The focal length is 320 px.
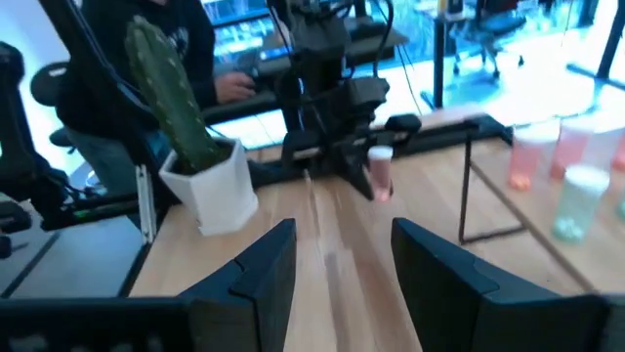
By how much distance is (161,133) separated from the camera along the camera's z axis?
2.099 ft

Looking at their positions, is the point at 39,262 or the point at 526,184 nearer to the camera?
the point at 526,184

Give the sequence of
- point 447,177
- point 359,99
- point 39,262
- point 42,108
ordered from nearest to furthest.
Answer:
point 359,99, point 447,177, point 39,262, point 42,108

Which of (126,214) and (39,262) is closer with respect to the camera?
(126,214)

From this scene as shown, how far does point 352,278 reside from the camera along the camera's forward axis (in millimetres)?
453

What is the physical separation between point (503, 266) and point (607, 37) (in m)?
3.438

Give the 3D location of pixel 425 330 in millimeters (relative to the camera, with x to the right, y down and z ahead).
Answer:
(28, 40, 81)

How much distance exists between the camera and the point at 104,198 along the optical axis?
0.714 m

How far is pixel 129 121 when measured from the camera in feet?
1.892

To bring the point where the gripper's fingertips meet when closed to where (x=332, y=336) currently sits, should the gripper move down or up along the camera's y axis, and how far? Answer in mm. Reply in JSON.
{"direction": "down", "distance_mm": 179}

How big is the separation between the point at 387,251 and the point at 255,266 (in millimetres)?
438

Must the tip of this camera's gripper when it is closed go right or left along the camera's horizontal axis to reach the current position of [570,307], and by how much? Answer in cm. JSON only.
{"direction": "right", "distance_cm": 2.1}

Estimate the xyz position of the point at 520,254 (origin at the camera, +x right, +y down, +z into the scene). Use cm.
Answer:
(28.0, 10.9, 43.6)

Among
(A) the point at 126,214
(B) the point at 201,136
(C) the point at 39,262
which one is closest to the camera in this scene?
(B) the point at 201,136

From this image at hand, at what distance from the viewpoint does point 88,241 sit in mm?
2037

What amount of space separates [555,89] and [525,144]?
308.2 cm

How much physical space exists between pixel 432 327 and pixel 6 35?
3496 mm

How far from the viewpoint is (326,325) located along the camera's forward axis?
40.1cm

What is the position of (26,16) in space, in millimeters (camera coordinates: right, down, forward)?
(-2289, -1252, 2462)

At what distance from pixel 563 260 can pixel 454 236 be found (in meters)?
0.228

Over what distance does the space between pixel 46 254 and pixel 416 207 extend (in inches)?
96.00

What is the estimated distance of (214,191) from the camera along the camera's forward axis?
52.4cm

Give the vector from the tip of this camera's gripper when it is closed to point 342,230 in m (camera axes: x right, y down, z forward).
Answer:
(0.030, 0.073, 0.428)

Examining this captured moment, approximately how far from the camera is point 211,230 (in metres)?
0.576

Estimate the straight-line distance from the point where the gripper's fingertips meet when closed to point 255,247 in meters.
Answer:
0.039

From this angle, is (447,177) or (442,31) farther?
(442,31)

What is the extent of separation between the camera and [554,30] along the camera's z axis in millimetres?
3461
